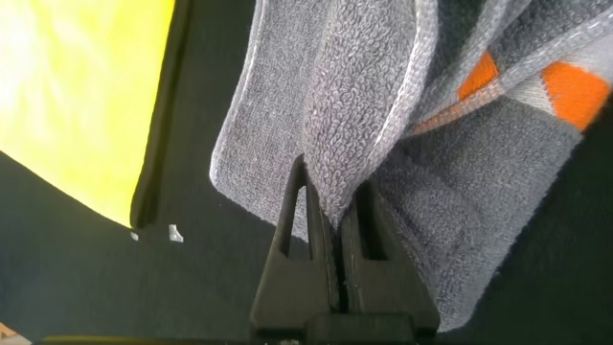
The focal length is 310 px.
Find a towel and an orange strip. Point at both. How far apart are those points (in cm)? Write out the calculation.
Towel: pixel (435, 97), depth ~ 12.5 cm
Orange strip: pixel (578, 90), depth ~ 11.5 cm
Difference in the image plane ~ 4.9 cm
Depth difference = 12.5 - 11.5 = 1.0 cm
Distance = sqrt(difference in the image plane**2 + depth difference**2) = sqrt(4.9**2 + 1.0**2) = 5.0 cm
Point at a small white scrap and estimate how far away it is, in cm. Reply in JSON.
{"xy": [175, 236], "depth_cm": 24.6}
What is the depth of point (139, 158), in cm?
24.3
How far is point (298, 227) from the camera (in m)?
0.184
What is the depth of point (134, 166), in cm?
24.6
